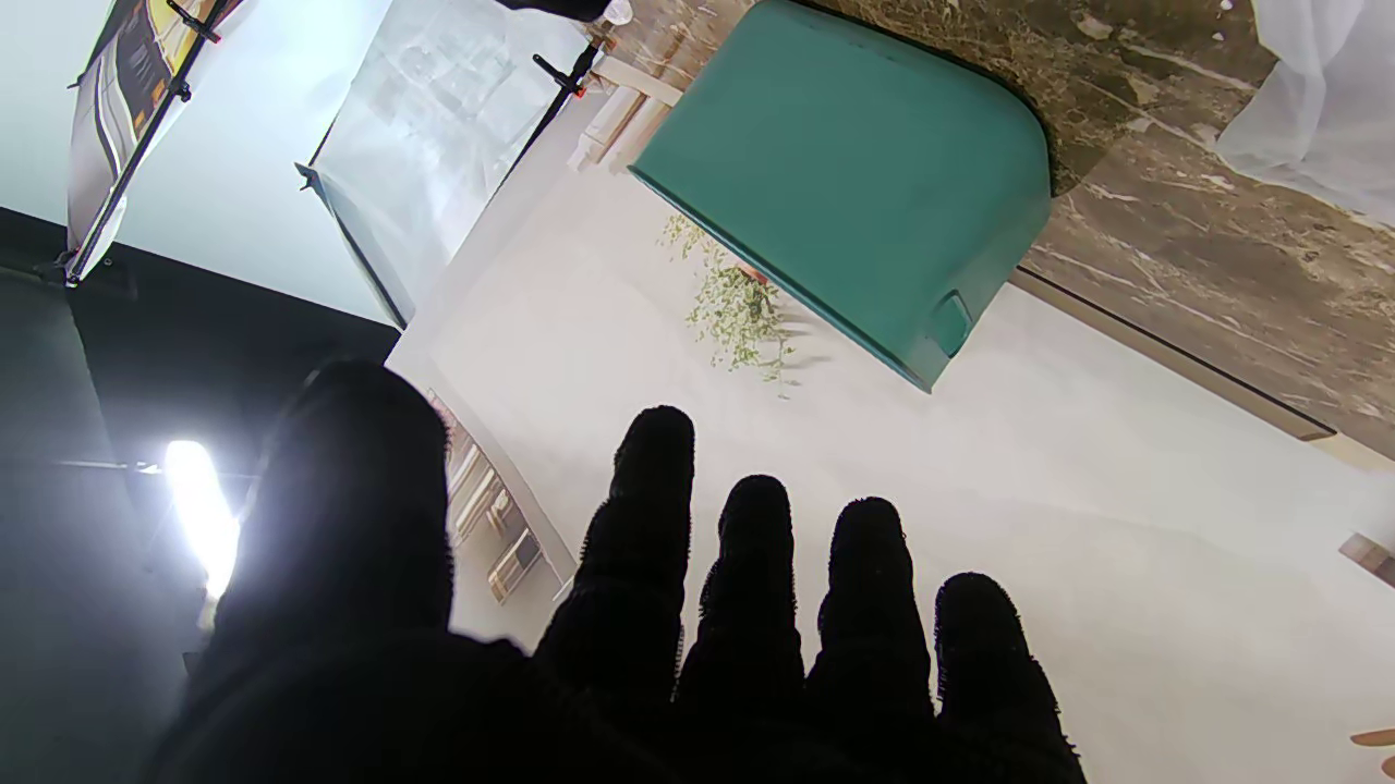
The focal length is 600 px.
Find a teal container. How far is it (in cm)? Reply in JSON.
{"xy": [861, 185], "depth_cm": 31.7}
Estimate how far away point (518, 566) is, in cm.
94.1
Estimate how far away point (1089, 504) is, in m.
0.541
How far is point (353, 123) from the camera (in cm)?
292.2
